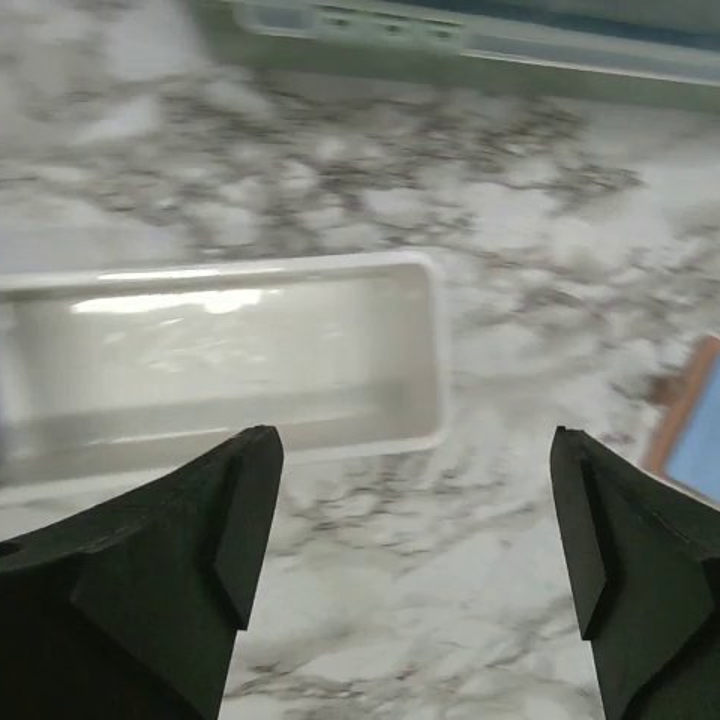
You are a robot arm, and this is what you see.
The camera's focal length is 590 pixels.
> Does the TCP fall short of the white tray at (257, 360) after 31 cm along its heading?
No.
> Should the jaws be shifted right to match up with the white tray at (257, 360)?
No.
